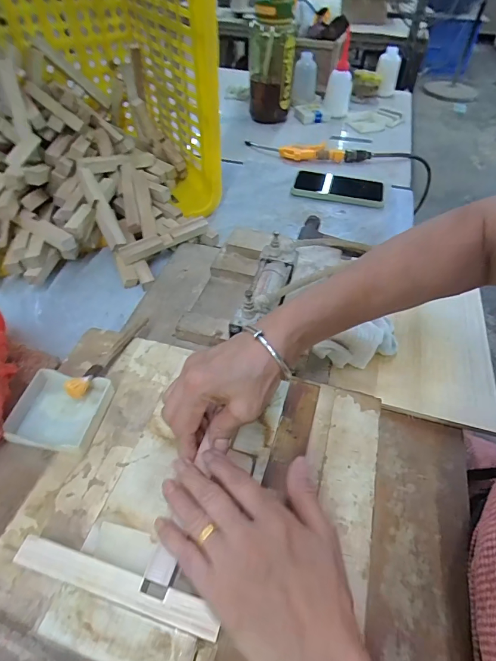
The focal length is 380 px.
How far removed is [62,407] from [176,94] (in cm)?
52.6

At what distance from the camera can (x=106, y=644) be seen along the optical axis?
238mm

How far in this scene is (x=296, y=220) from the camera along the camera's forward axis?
2.107 ft

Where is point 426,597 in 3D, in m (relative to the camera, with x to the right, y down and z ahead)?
(0.137, 0.205, 0.290)

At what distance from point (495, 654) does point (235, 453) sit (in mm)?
196

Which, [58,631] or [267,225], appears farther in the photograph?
[267,225]

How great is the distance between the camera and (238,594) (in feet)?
0.728

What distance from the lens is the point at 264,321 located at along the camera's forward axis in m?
0.299

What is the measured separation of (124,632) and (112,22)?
83.7 centimetres

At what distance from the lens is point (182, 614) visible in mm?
245

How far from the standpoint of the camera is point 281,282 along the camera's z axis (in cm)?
44.7

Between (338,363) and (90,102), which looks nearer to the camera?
(338,363)

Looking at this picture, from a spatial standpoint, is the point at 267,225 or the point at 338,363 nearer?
the point at 338,363

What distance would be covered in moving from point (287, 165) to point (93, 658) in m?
0.783

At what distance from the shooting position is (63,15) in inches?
24.17

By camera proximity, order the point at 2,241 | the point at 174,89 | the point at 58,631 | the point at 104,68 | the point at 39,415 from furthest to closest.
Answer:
the point at 104,68, the point at 174,89, the point at 2,241, the point at 39,415, the point at 58,631

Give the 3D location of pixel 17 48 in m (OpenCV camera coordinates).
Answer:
(-0.371, -0.454, 0.609)

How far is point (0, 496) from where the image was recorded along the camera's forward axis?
310 mm

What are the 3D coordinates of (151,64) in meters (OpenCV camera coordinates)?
(-0.167, -0.460, 0.652)

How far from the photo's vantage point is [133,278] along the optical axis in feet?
1.742

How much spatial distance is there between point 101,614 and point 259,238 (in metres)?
0.420

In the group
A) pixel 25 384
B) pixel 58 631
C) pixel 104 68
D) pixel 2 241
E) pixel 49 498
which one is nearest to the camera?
pixel 58 631

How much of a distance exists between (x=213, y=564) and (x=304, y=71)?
1.103 meters
